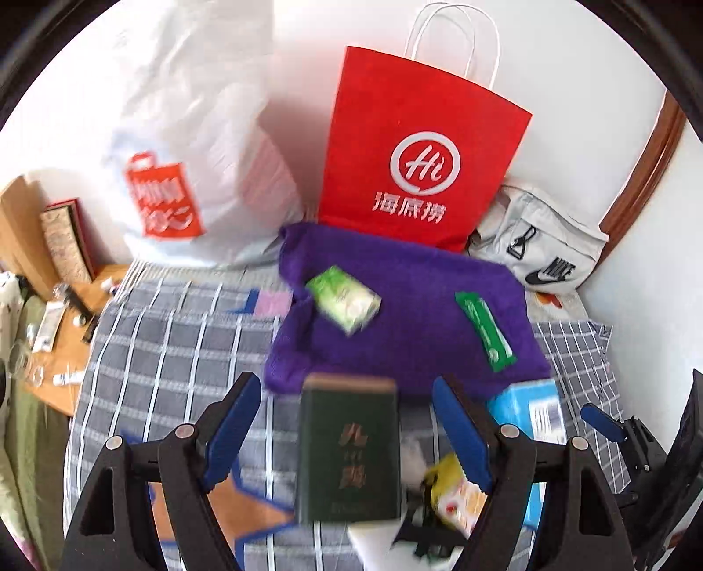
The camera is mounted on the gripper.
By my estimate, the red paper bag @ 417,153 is 263 millimetres from the camera.
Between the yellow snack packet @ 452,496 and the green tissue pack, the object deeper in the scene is the green tissue pack.
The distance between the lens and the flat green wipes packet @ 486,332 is 340 millimetres.
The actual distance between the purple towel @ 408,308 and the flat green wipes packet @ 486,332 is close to 120 millimetres.
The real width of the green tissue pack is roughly 79 millimetres.
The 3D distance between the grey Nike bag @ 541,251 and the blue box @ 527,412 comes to 277 millimetres.
